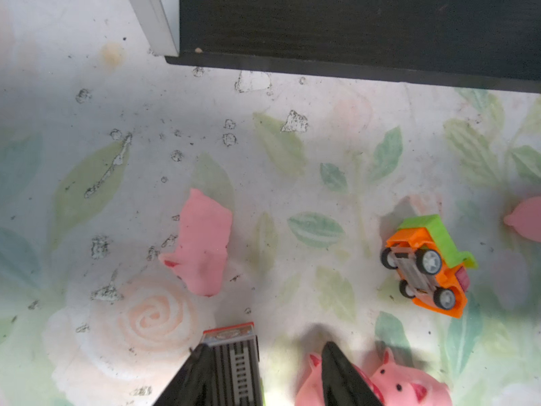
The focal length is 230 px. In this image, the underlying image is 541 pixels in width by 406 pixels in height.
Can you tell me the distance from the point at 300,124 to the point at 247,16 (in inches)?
2.36

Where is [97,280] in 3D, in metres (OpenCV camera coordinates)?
(-0.093, 0.039, 0.118)

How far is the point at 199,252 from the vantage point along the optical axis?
0.100 m

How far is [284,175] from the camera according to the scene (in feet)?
0.452

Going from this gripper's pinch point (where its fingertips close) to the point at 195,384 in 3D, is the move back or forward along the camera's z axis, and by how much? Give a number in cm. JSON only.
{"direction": "back", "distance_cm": 2.5}

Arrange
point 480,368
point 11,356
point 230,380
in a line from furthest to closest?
point 480,368
point 11,356
point 230,380

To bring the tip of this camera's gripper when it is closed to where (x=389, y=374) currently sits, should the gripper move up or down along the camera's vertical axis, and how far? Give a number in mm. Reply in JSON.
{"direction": "down", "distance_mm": 34}

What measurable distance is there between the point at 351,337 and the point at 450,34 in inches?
7.35

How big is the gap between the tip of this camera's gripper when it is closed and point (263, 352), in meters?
0.045

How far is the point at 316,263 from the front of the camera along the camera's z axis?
138 millimetres

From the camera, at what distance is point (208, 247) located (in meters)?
0.102

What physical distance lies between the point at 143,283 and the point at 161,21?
0.387ft

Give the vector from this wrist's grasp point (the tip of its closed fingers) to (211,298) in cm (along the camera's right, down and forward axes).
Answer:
(-3.2, -0.5, 3.4)

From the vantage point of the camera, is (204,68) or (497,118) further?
(497,118)

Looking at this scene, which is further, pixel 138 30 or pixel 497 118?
pixel 497 118

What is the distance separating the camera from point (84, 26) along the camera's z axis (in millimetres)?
125

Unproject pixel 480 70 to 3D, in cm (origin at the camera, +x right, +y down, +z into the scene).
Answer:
(13.3, -7.8, 15.2)

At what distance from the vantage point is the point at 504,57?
155 millimetres

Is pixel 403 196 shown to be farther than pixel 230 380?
Yes

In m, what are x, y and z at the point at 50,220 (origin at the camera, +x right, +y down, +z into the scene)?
(-0.115, 0.008, 0.116)

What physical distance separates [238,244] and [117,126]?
0.089 m

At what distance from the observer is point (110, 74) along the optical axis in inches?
4.93

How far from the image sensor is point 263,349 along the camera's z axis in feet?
0.424

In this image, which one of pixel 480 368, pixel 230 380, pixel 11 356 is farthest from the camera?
pixel 480 368

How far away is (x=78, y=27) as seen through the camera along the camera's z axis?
124mm

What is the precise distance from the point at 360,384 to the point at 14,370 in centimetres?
16.8

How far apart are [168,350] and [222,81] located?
0.145m
